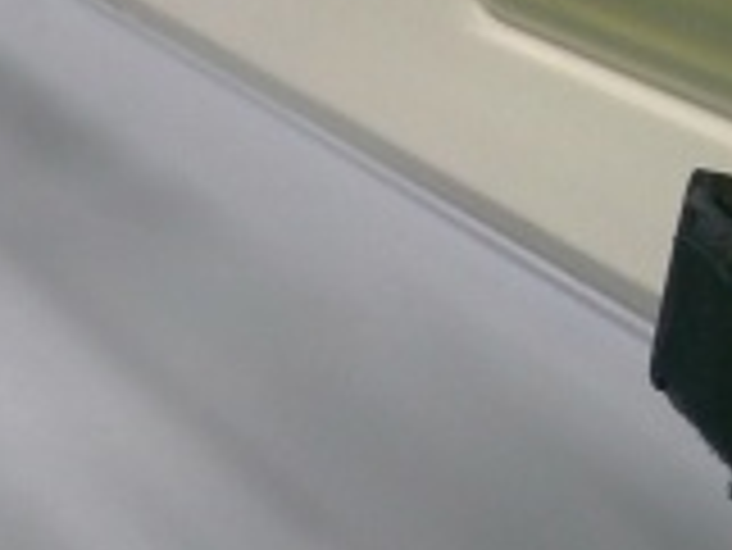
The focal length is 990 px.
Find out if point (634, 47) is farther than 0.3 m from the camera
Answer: No.
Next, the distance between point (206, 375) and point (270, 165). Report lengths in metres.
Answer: Straight line: 0.068 m.
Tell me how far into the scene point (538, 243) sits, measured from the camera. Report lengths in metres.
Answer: 0.242 m or so.
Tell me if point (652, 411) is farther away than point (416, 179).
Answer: No.
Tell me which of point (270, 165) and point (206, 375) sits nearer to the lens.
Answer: It looks like point (206, 375) is nearer.
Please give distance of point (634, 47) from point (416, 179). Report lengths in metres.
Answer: ~0.063 m
